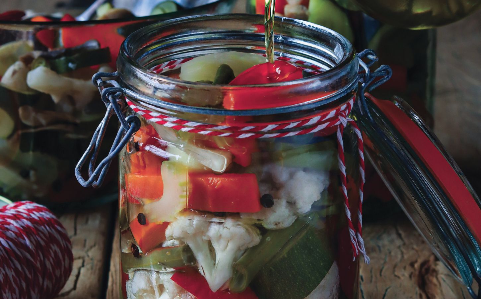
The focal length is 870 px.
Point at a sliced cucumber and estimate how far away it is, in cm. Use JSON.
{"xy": [215, 61], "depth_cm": 40.6}
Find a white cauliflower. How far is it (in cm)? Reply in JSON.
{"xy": [215, 239], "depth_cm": 37.1}
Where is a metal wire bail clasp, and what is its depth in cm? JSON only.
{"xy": [100, 131], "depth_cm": 38.6}
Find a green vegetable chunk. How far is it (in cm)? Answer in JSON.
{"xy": [272, 250], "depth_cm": 37.3}
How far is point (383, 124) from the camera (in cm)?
41.0
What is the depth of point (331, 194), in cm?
38.4
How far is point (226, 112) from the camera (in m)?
0.352
